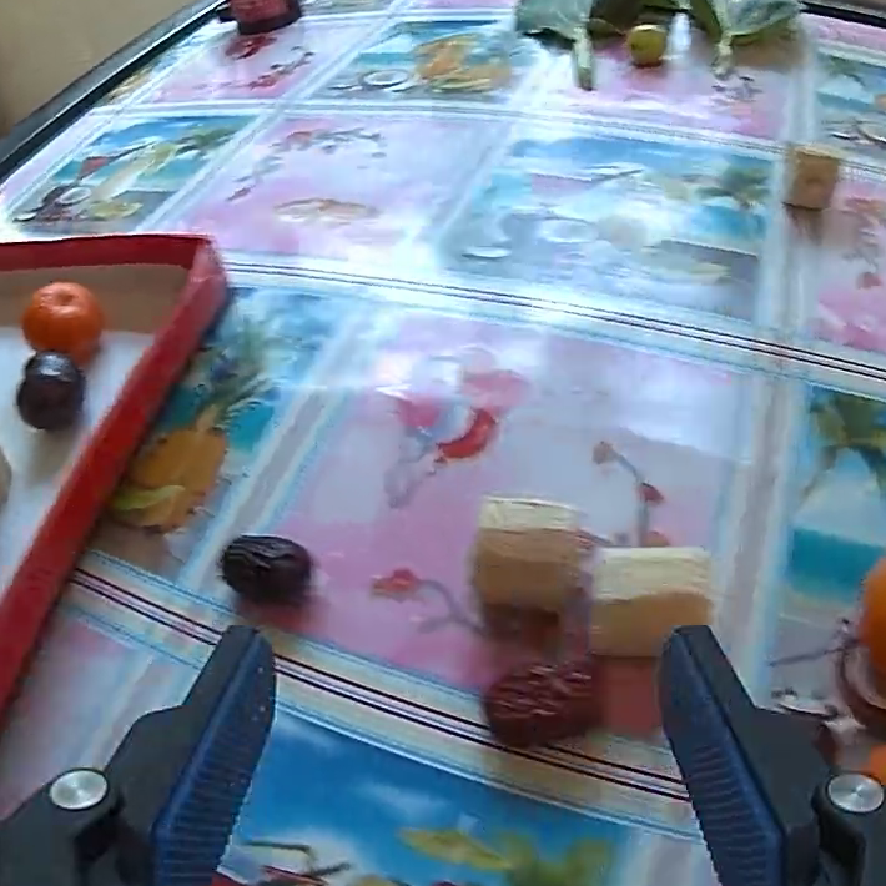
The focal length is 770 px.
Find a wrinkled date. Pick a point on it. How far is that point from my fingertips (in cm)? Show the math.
Where the fingertips would meet: pixel (469, 661), depth ≈ 12.9 cm
Wrinkled date: pixel (537, 705), depth ≈ 16.6 cm
Ahead = object depth − fingertip depth = 16.6 − 12.9 = 3.7 cm
Right of the fingertips ≈ 1.6 cm
Down from the fingertips ≈ 2.1 cm
Straight-line distance = √(ahead² + right² + down²) = √(3.7² + 1.6² + 2.1²) = 4.5 cm
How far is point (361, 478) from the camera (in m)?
0.23
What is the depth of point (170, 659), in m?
0.20
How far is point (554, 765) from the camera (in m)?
0.17
